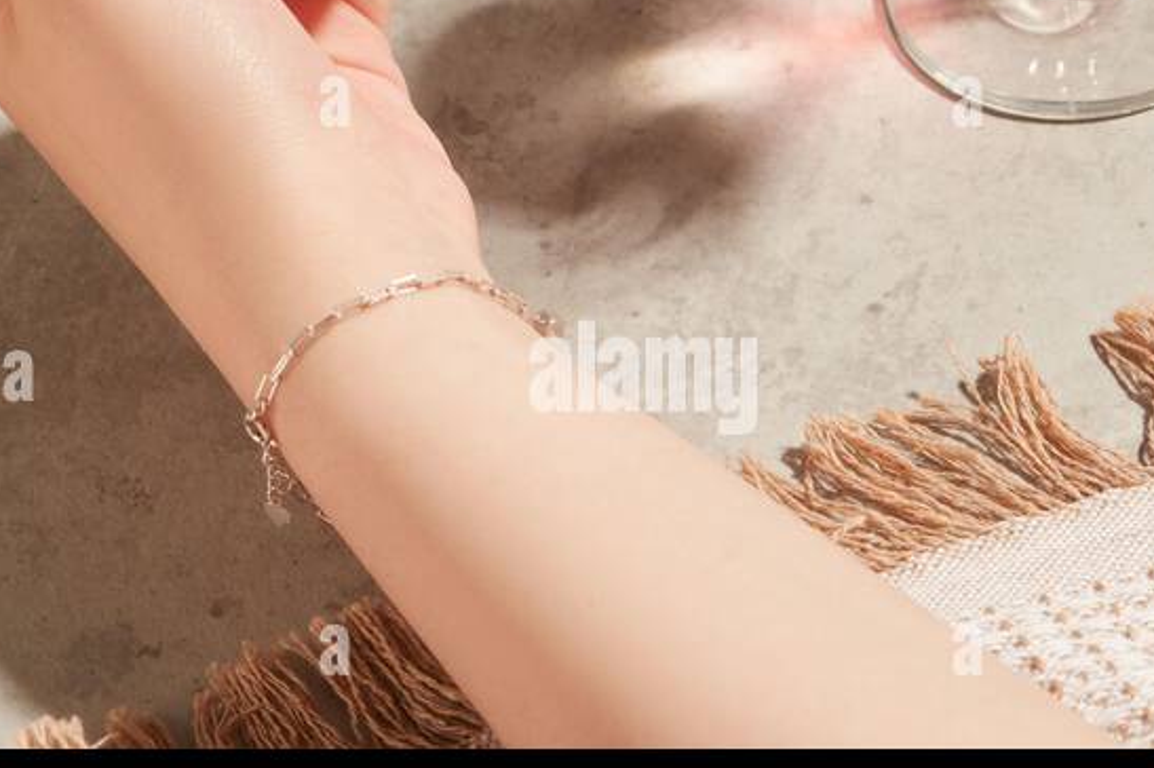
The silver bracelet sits 0.661 m from the camera.
